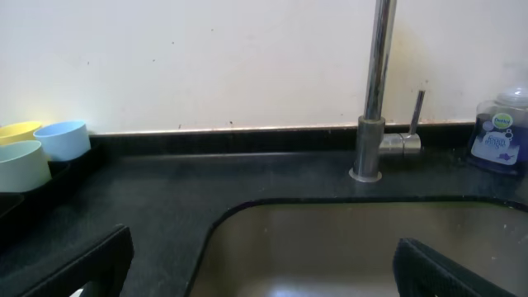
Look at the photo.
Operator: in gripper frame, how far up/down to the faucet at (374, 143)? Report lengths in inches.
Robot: Down 4.0 in
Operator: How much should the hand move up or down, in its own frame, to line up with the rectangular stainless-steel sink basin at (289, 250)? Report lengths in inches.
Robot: Down 9.3 in
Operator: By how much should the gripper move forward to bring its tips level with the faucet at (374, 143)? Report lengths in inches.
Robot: 10.9 in
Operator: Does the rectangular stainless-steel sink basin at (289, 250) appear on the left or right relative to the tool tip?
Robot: Right
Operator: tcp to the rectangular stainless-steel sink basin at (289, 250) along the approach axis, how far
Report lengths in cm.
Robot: 20.2 cm
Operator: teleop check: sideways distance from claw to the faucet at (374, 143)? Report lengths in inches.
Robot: Right 6.1 in
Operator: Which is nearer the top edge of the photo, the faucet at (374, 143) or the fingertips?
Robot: The faucet at (374, 143)
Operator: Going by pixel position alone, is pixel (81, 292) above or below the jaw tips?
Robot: Below
